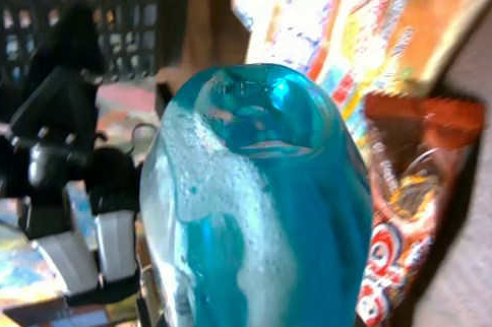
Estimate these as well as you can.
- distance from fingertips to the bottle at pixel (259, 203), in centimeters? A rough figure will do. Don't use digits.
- four centimetres
